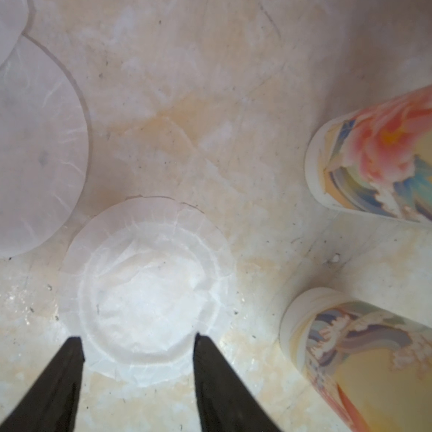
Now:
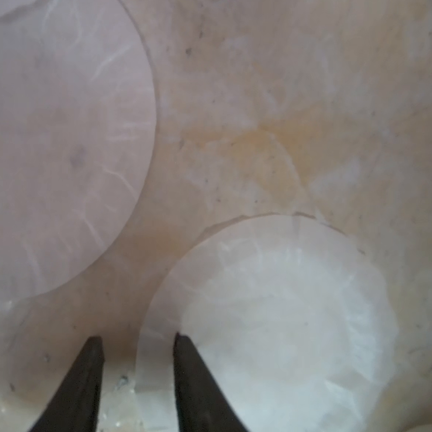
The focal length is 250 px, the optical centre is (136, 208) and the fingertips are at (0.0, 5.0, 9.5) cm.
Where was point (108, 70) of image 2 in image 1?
[51, 99]
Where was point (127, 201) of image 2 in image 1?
[79, 179]
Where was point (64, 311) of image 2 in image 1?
[55, 256]
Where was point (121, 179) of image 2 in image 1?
[72, 166]
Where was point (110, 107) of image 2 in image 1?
[56, 122]
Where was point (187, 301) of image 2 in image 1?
[133, 237]
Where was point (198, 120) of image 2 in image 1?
[116, 118]
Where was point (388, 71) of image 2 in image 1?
[238, 58]
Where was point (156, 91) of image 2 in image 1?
[83, 106]
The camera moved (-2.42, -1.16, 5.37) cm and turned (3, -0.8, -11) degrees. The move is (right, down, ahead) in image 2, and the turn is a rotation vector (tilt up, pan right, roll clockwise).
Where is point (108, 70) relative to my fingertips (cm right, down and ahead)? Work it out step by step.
Match in image 1: (51, 99)
Lens distortion: small
With the camera's turn undone = (51, 99) rotated by (-3, 0.8, 11) degrees = (77, 101)
Disparity in x = 77 − 108 = -31 px
Pixels from centre = 77 − 136 = -59 px
Depth = (focal length × move right − pixels from centre × move ahead) / disparity = (250 × (-2.42) − (-59) × 5.37) / (-31) = (-605 − (-316.83)) / (-31) = -288.17 / (-31) = 9.3 cm
Right of the camera ≈ -1.0 cm
Down from the camera ≈ -4.8 cm
From the fingertips = (right, down, depth) − fingertips = (-1.0, -4.8, 9.3) − (0.0, 5.0, 9.5) = (-1.0, -9.8, -0.2) cm
Between the fingers? no
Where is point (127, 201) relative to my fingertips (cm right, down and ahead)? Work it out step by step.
Match in image 1: (79, 179)
Lens distortion: small
With the camera's turn undone = (79, 179) rotated by (-3, 0.8, 11) degrees = (88, 182)
Disparity in x = 88 − 127 = -39 px
Pixels from centre = 88 − 136 = -48 px
Depth = (focal length × move right − pixels from centre × move ahead) / disparity = (250 × (-2.42) − (-48) × 5.37) / (-39) = (-605 − (-257.76)) / (-39) = -347.24 / (-39) = 8.9 cm
Right of the camera = (x − centre x) × depth / focal length = (127 − 136) × 8.9 / 250 = -0.3 cm
Down from the camera = (y − centre y) × depth / focal length = (201 − 208) × 8.9 / 250 = -0.2 cm
From the fingertips = (right, down, depth) − fingertips = (-0.3, -0.2, 8.9) − (0.0, 5.0, 9.5) = (-0.3, -5.2, -0.6) cm
Between the fingers? no
